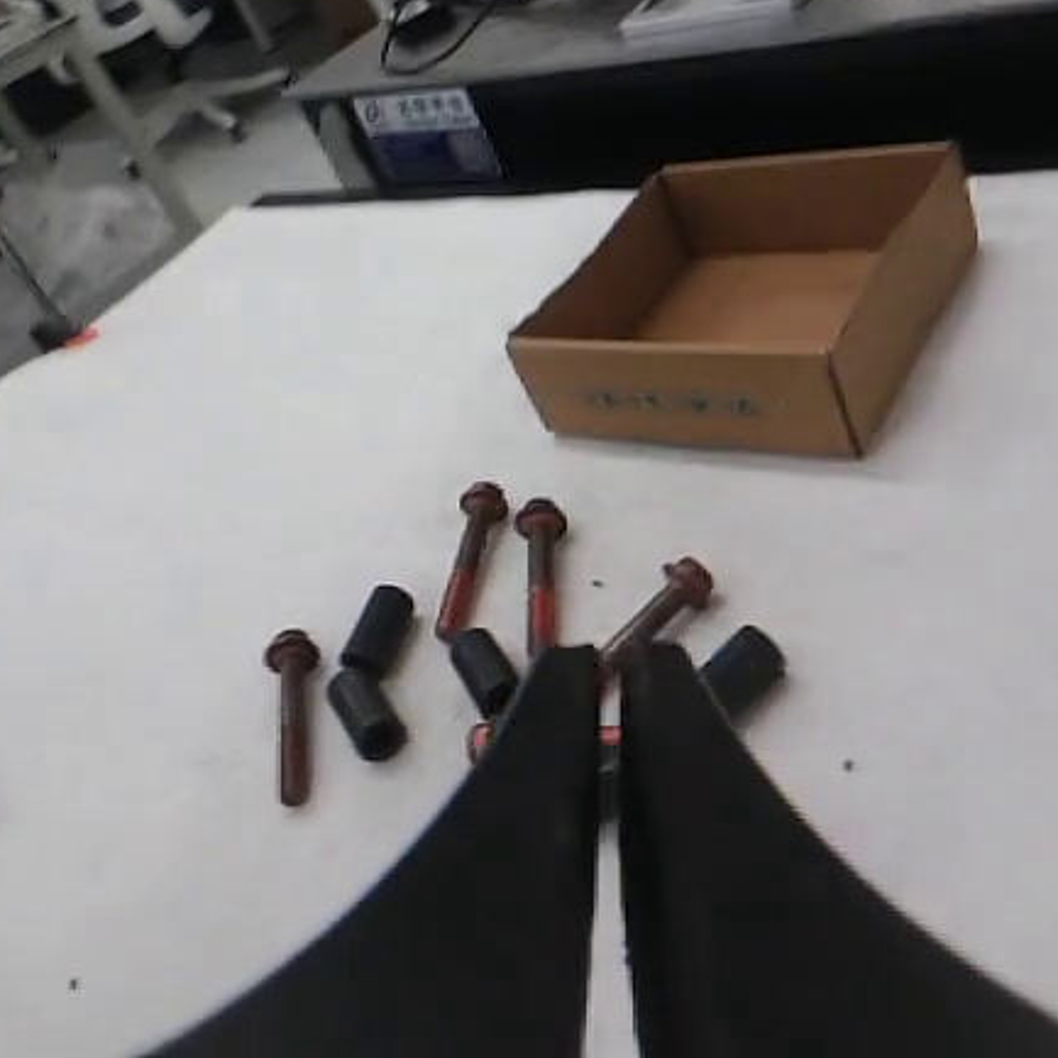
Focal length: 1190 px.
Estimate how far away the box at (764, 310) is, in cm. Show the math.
Physical size ≈ 18.2 cm
Edges: (512, 333), (955, 294)
Size in pixels = sqrt((955 - 512)^2 + (333 - 294)^2) = 445 px
Distance from the camera = focal length * physical size / size in pixels = 1190 * 18.2 / 445 = 48.7 cm
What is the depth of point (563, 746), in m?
0.095
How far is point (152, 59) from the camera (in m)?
3.486
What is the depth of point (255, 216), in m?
0.867
